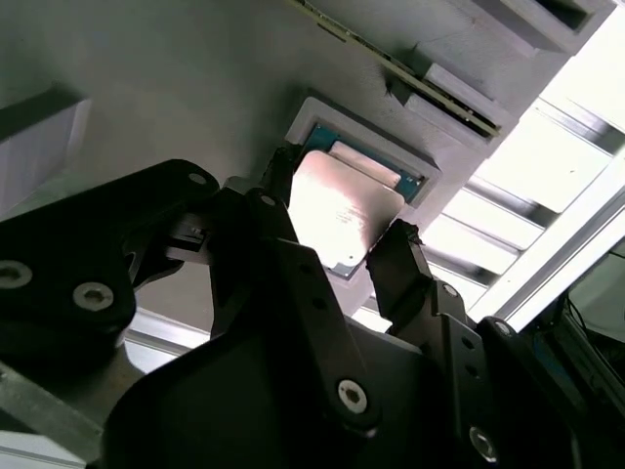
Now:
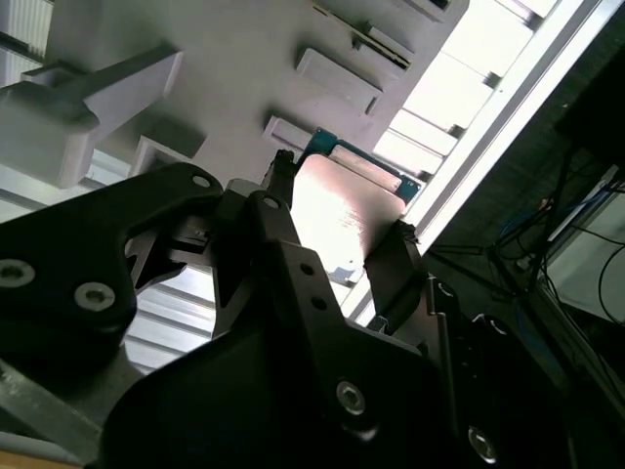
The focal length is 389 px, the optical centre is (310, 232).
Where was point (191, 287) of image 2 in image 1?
hidden
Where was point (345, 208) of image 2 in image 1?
moved
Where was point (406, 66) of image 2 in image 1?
[490, 134]
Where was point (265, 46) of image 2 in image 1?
[232, 91]
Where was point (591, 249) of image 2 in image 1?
[617, 275]
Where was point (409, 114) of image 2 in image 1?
[472, 193]
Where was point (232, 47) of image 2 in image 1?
[176, 93]
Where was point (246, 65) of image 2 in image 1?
[202, 123]
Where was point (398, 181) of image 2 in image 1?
moved
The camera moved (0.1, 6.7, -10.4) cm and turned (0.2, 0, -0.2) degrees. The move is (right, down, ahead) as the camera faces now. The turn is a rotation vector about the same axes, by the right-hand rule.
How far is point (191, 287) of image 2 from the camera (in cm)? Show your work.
Match in image 1: hidden, so can't triangulate
Depth ≈ 35.7 cm
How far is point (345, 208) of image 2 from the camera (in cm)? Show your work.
Match in image 1: it moved, so can't triangulate
Depth ≈ 14.9 cm
